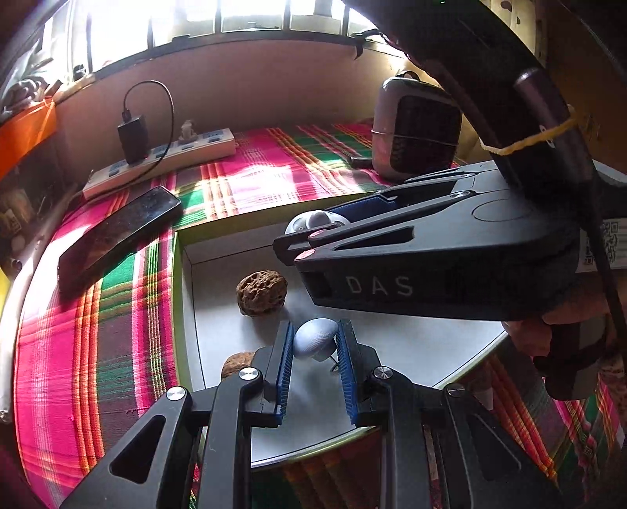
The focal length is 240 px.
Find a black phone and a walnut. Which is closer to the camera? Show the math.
Black phone: pixel (142, 218), depth: about 19.1 cm
Walnut: pixel (262, 292), depth: about 12.6 cm
Depths: 12.6 < 19.1
Closer to the camera: walnut
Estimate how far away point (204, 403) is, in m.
0.07
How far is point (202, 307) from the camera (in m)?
0.14
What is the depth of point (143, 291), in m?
0.15
